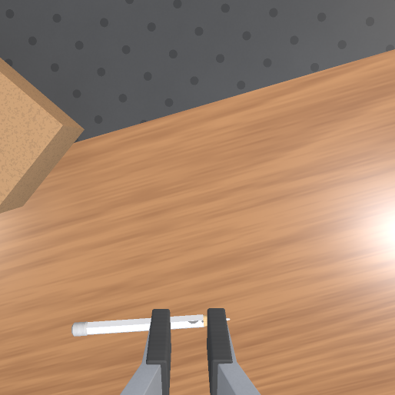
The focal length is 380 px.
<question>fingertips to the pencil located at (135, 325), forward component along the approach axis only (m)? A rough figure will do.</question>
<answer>Approximately 0.03 m.</answer>
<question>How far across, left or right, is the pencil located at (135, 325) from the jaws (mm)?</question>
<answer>28 mm left.</answer>
